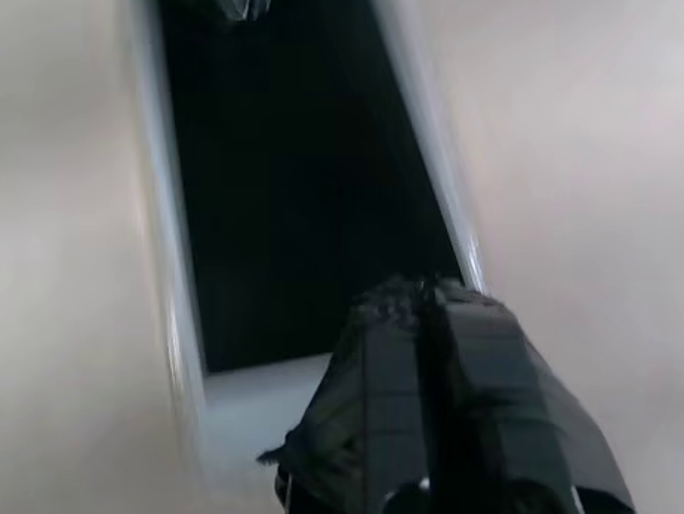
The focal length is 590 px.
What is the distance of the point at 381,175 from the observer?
11.2cm

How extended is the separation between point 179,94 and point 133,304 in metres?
0.041

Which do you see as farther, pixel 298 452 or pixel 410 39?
pixel 410 39

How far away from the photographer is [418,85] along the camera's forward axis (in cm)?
11.8

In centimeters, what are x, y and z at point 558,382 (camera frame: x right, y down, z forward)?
(2.5, 1.5, 6.8)

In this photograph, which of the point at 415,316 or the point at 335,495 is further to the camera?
the point at 415,316

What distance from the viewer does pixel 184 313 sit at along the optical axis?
0.102m

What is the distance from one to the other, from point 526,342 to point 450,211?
4.5 centimetres

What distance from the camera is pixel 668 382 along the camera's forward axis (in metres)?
0.104

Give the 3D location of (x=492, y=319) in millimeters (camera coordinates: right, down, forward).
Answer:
(19, 8, 75)

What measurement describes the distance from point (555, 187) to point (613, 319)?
2.8 cm

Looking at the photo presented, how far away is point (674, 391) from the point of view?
0.103 metres

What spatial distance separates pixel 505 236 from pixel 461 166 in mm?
16

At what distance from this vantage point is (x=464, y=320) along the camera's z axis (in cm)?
7.4

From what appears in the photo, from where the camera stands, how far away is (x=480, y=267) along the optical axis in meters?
0.109

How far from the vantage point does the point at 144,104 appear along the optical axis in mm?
112

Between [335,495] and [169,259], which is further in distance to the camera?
[169,259]

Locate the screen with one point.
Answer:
(283, 154)
